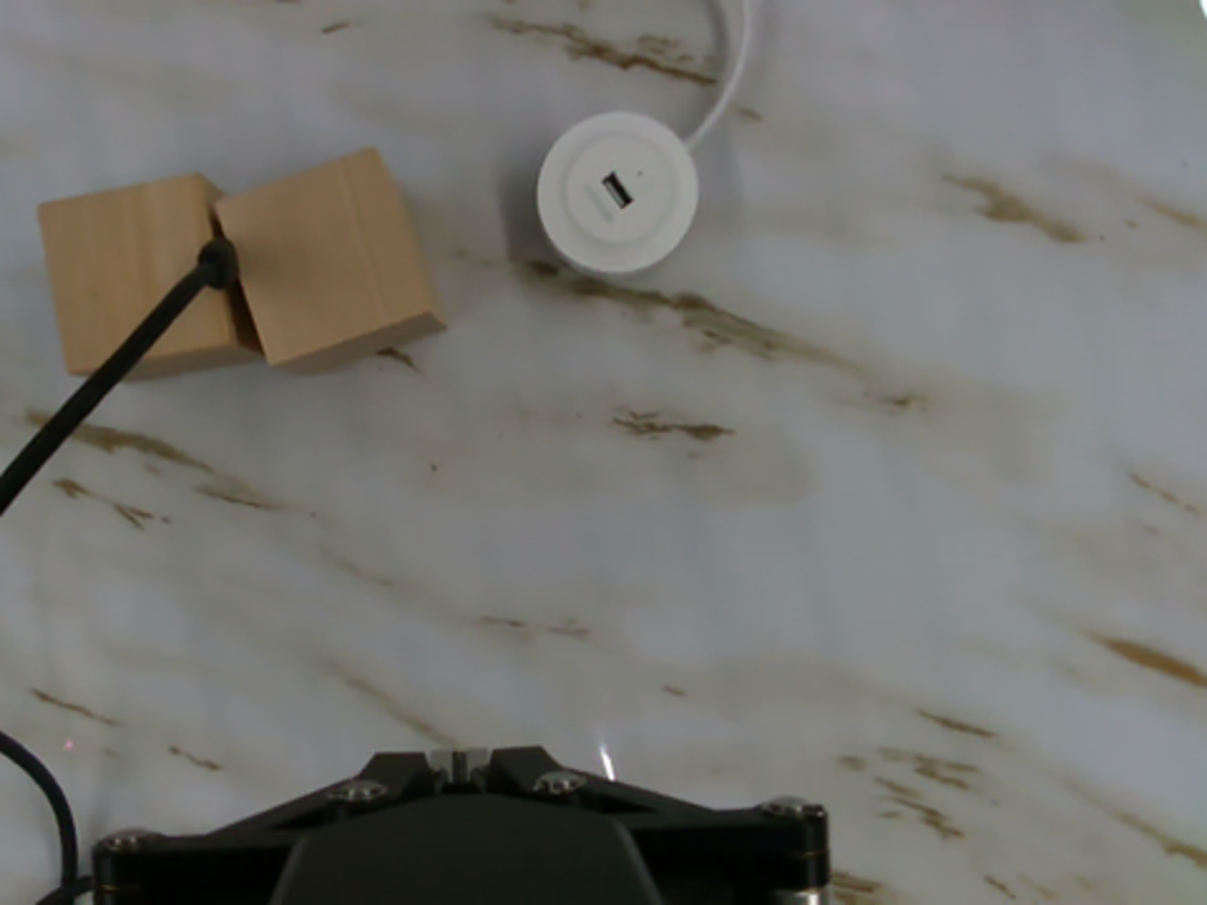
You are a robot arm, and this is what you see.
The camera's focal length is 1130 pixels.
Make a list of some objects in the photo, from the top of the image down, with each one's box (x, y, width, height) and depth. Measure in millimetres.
1. white round USB charger: [538, 0, 216, 277], 421 mm
2. wooden block: [216, 148, 229, 224], 393 mm
3. wooden block: [38, 173, 221, 204], 397 mm

